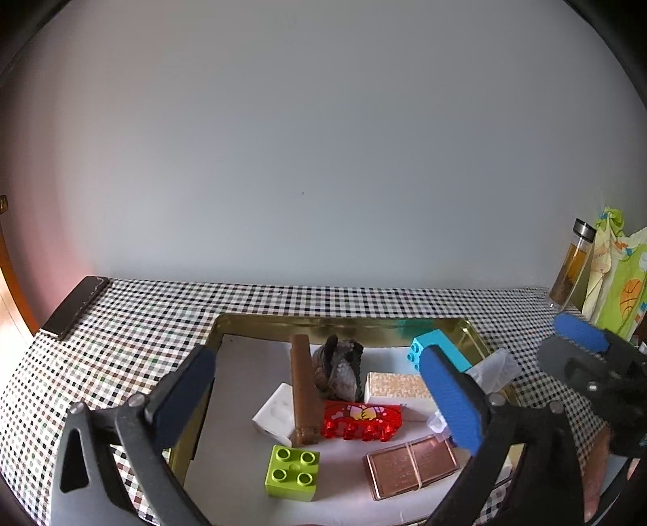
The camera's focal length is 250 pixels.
Prompt: Roughly how far is the copper-toned compact at <410, 465> from the shallow gold metal tray at <343, 323> in the actual scene?
Options: 8 centimetres | 15 centimetres
Response: 15 centimetres

Prompt: I need to know: is the black-and-white checked tablecloth at <133, 323> over 10 centimetres from the camera?
Options: Yes | No
Response: Yes

Prompt: I'm wondering how far the black-and-white checked tablecloth at <133, 323> is from the plain pale wall at <323, 141>.
Options: 20 centimetres | 6 centimetres | 35 centimetres | 11 centimetres
Response: 35 centimetres

Prompt: Which is further into the scene, the white block at <276, 413> or the shallow gold metal tray at <343, 323>?
Options: the white block | the shallow gold metal tray
Response: the shallow gold metal tray

Prompt: Need depth of the studded lime brick at <292, 471> from the camera.
Options: 11 centimetres | 6 centimetres
Response: 11 centimetres

Prompt: How much distance separates the camera from the copper-toned compact at <410, 465>?
Options: 14 centimetres | 27 centimetres | 54 centimetres | 7 centimetres
Response: 14 centimetres

Prompt: the depth at the plain pale wall at <323, 141>?
Options: 11 centimetres | 18 centimetres | 28 centimetres
Response: 28 centimetres

Prompt: Say which is nearer to the lens: point <135, 169> or point <244, 83>.
Options: point <244, 83> | point <135, 169>
Response: point <244, 83>

